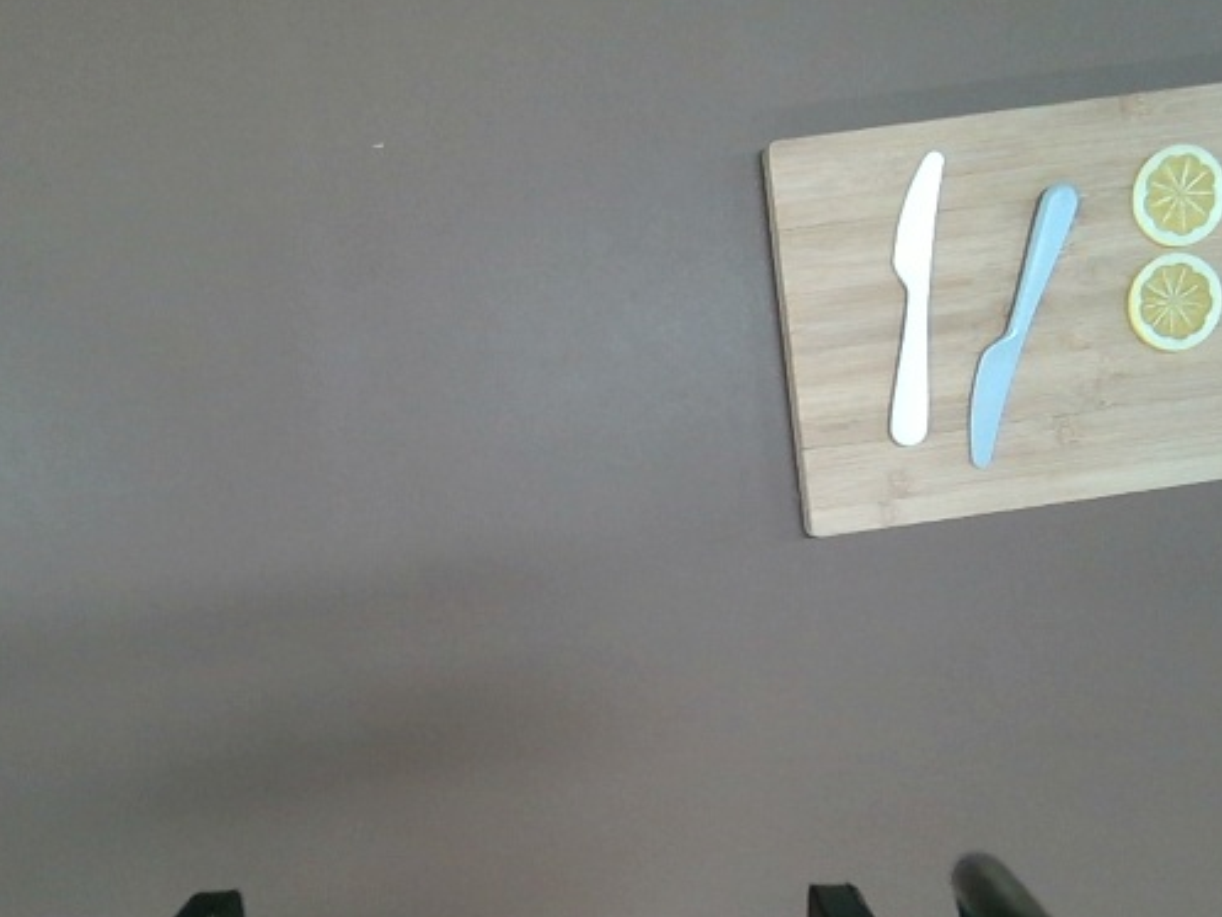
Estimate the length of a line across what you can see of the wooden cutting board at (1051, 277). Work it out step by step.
Physical size: about 23.5 cm
Opposite edges: (1030, 110), (1080, 498)
Apparent size = sqrt((1080 - 1030)^2 + (498 - 110)^2) = 391 px
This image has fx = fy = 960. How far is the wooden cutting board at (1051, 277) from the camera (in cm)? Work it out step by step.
Distance from the camera = focal length * physical size / apparent size = 960 * 23.5 / 391 = 57.7 cm
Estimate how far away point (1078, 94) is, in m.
0.57
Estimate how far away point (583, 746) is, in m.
0.61
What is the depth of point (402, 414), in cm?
58.0
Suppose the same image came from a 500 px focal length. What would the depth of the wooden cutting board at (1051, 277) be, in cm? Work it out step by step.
Distance from the camera = focal length * physical size / apparent size = 500 * 23.5 / 391 = 30.1 cm
